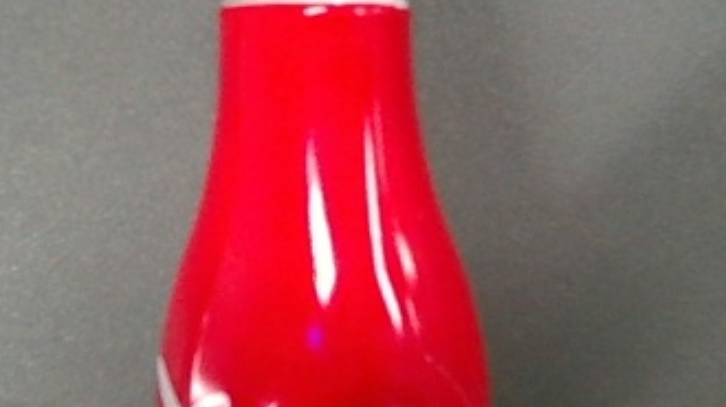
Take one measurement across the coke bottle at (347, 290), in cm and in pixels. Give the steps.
Real size ≈ 4.1 cm
Edges: (174, 290), (467, 290)
Size in pixels = 467 - 174 = 293 px
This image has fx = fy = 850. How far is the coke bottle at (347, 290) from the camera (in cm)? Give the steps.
Depth = focal length * real size / size in pixels = 850 * 4.1 / 293 = 11.9 cm
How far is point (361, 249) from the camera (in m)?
0.111
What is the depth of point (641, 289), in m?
0.155
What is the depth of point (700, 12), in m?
0.146
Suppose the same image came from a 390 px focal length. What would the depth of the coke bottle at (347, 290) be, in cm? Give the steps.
Depth = focal length * real size / size in pixels = 390 * 4.1 / 293 = 5.5 cm
